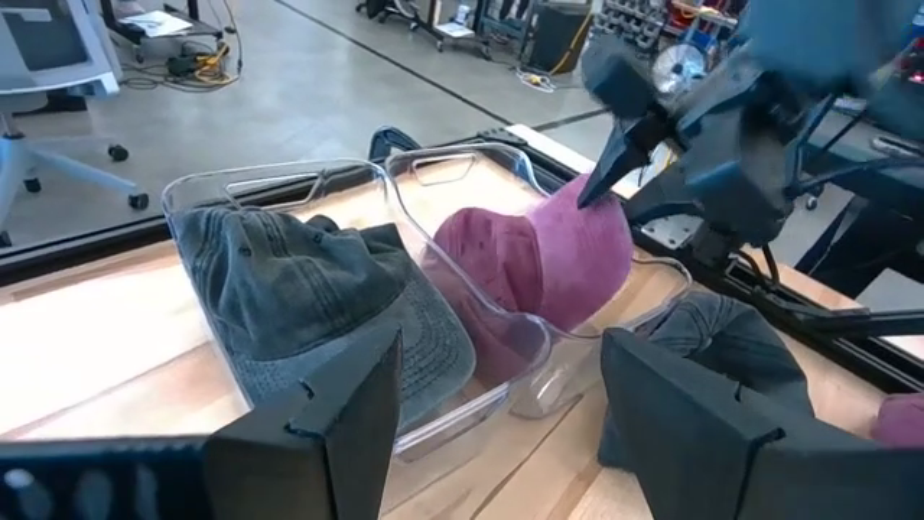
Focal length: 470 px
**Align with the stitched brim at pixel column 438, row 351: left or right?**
left

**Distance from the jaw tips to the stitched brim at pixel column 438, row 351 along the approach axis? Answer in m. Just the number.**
0.177

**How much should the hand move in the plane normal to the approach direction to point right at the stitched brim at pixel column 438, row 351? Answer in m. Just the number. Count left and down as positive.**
(0.029, 0.106)

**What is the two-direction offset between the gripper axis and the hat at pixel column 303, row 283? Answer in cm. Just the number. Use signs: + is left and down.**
(11.5, 5.9)

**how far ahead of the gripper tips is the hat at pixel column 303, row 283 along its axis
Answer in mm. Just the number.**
180

